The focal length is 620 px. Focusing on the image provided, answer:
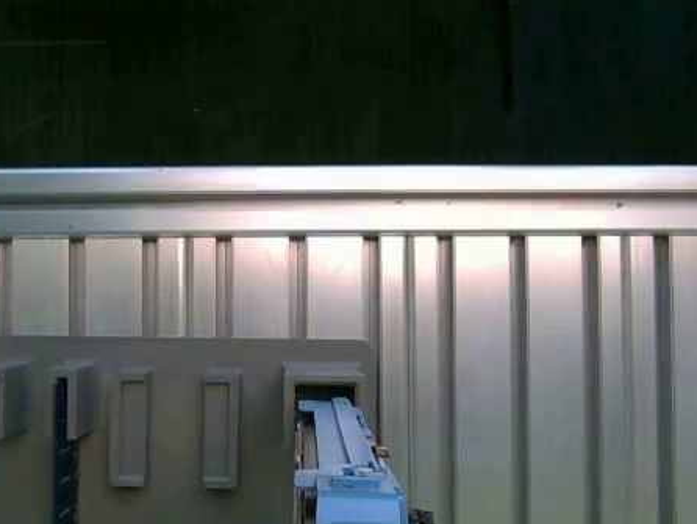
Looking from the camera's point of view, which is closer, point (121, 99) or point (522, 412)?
point (522, 412)

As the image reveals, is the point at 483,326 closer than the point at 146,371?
No

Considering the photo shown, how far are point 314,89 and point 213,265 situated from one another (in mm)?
901

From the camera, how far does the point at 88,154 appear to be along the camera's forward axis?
1.130 m

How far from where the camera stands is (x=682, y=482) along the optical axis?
0.341m

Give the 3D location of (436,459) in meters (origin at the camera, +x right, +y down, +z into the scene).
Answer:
(0.047, 0.106, 0.331)

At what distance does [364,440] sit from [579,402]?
7.42 inches

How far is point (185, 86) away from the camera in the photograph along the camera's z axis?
115.2 centimetres

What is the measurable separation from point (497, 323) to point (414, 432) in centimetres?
7.4

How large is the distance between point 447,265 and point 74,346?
7.97 inches

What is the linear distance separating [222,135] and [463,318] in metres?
0.904

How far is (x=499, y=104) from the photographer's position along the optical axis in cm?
119.6

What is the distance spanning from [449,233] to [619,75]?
1048 mm

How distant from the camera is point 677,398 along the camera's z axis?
34.4cm

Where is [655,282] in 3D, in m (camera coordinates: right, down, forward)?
(0.167, 0.011, 0.348)

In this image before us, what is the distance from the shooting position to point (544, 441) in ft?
1.105

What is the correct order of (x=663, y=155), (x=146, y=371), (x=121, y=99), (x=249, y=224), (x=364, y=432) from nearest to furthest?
(x=364, y=432)
(x=146, y=371)
(x=249, y=224)
(x=121, y=99)
(x=663, y=155)

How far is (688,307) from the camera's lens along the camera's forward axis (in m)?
0.348

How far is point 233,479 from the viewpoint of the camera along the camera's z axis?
305 millimetres

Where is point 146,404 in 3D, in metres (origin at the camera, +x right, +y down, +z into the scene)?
(-0.103, 0.072, 0.306)

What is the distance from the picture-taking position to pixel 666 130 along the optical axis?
1.225 m

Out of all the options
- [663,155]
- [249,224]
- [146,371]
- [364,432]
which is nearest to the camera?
[364,432]

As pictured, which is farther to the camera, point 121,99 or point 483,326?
point 121,99
